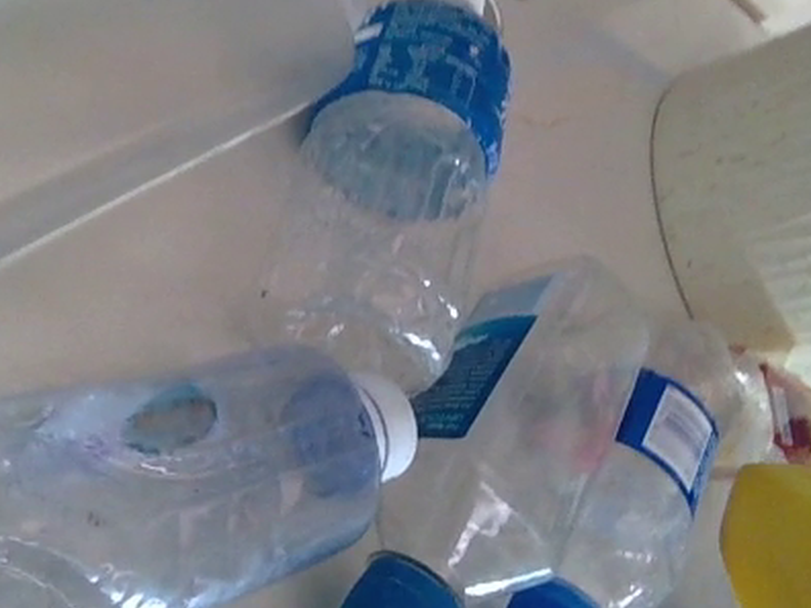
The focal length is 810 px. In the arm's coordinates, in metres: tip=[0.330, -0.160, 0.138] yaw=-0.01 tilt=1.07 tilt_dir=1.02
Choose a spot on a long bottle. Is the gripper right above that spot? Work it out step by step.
Long bottle: at (93, 568)
Where the gripper would land: (27, 526)
Offset right in the picture ≈ 0.012 m
Offset up in the picture ≈ -0.007 m
Picture right, in the arm's axes = (cos(yaw), sin(yaw)) = (cos(-0.01), sin(-0.01)) = (1.000, -0.010)
Picture up, in the arm's axes = (-sin(yaw), cos(yaw)) = (0.010, 1.000)
Move = offset right * picture right + offset up * picture up = 0.012 * (1.000, -0.010) + (-0.007) * (0.010, 1.000) = (0.012, -0.007) m
Target = tip + move = (0.330, -0.160) + (0.012, -0.007) = (0.342, -0.167) m
Length of the move = sqrt(0.012^2 + (-0.007)^2) = 0.014 m
Lined up (within 0.02 m)? 0.014 < 0.02, so yes
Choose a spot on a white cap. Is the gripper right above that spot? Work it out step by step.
White cap: at (383, 400)
Where the gripper would land: (27, 526)
Offset right in the picture ≈ 0.095 m
Offset up in the picture ≈ 0.034 m
Picture right, in the arm's axes = (cos(yaw), sin(yaw)) = (cos(-0.01), sin(-0.01)) = (1.000, -0.010)
Picture up, in the arm's axes = (-sin(yaw), cos(yaw)) = (0.010, 1.000)
Move = offset right * picture right + offset up * picture up = 0.095 * (1.000, -0.010) + 0.034 * (0.010, 1.000) = (0.095, 0.033) m
Target = tip + move = (0.330, -0.160) + (0.095, 0.033) = (0.425, -0.127) m
Length of the move = sqrt(0.095^2 + 0.033^2) = 0.101 m
Lined up (within 0.02 m)? 0.101 >= 0.02, so no
